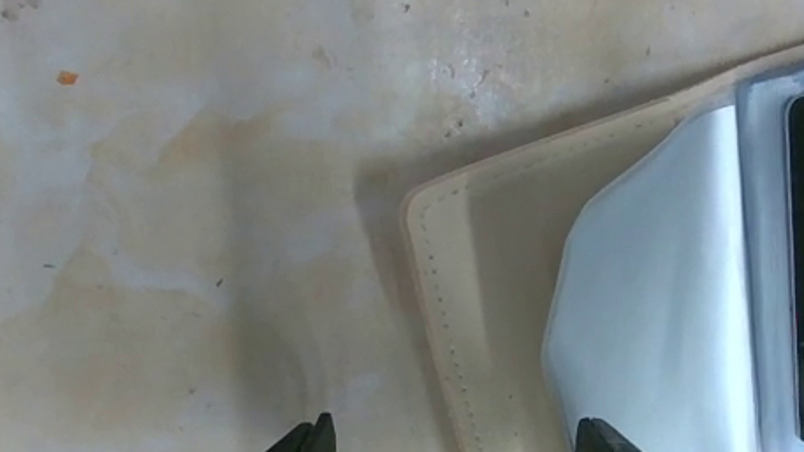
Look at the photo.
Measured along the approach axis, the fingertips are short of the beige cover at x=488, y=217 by three centimetres.
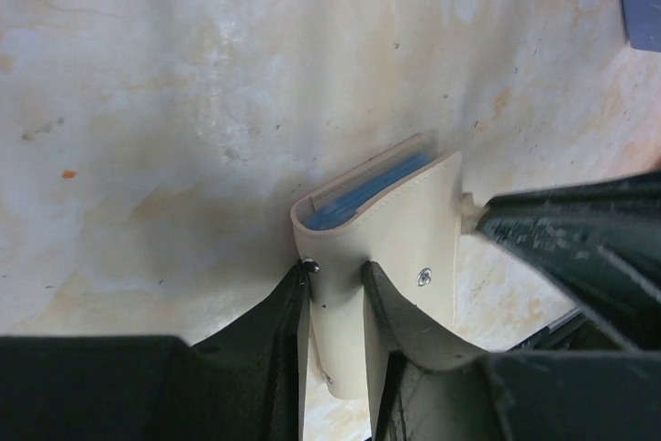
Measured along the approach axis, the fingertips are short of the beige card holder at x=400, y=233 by one centimetre.
